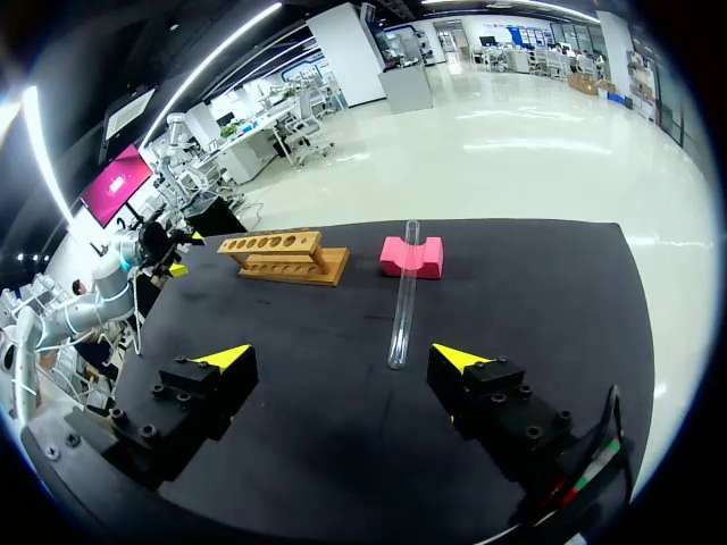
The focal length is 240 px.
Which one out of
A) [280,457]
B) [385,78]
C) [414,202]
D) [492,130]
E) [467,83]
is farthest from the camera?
[467,83]

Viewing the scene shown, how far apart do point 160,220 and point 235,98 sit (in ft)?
18.039

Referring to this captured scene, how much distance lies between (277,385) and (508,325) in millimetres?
306

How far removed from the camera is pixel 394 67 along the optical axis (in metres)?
2.847

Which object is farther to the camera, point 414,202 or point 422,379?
point 414,202

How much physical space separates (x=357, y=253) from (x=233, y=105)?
723.0 cm

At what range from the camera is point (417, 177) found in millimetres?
1927

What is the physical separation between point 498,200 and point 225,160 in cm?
394.6

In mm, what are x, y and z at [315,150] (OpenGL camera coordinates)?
(-472, 1615, -3111)

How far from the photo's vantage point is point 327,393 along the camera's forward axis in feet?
0.862

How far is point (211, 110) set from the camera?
5.101 meters

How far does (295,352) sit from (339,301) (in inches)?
3.83

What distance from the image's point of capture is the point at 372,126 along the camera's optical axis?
322.5 centimetres

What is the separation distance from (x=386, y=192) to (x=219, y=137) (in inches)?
151.17

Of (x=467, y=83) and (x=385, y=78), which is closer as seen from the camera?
(x=385, y=78)

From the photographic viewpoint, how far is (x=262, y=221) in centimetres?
240.5

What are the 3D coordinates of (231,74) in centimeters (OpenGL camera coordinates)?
(-309.6, 502.1, -425.5)

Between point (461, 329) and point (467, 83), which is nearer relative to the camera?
point (461, 329)

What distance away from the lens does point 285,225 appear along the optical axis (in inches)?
85.73

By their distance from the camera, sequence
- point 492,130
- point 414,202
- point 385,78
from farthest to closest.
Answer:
point 385,78
point 492,130
point 414,202

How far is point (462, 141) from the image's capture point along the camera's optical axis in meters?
2.094

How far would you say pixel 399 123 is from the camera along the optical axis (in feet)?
9.747

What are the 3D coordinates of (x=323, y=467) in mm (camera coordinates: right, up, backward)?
(-29, -231, -199)
